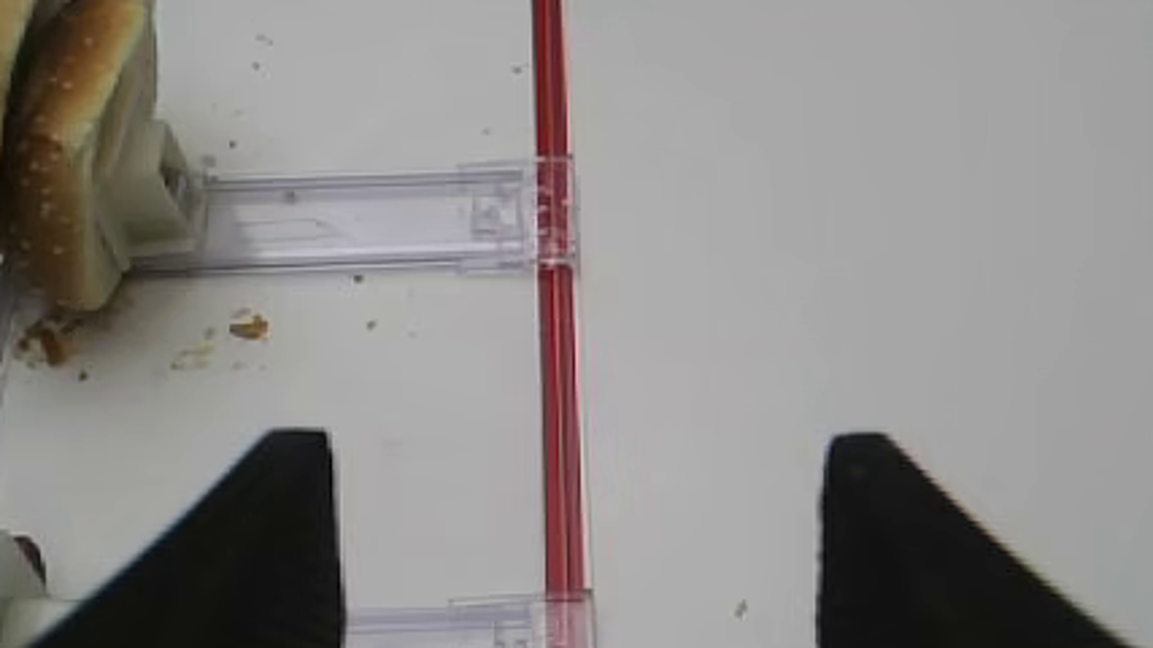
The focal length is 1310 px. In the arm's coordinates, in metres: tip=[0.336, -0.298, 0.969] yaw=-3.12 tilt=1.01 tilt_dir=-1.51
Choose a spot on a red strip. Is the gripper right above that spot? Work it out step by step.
Red strip: at (565, 519)
Where the gripper would land: below the image
Offset right in the image ≈ -0.013 m
Offset up in the image ≈ 0.083 m
Image right, in the arm's axes = (cos(yaw), sin(yaw)) = (cos(-3.12), sin(-3.12)) = (-1.000, -0.022)
Image up, in the arm's axes = (-sin(yaw), cos(yaw)) = (0.022, -1.000)
Move = offset right * image right + offset up * image up = -0.013 * (-1.000, -0.022) + 0.083 * (0.022, -1.000) = (0.015, -0.083) m
Target = tip + move = (0.336, -0.298) + (0.015, -0.083) = (0.351, -0.381) m
Length of the move = sqrt(0.015^2 + (-0.083)^2) = 0.084 m
Lined up (within 0.02 m)? 0.084 >= 0.02, so no
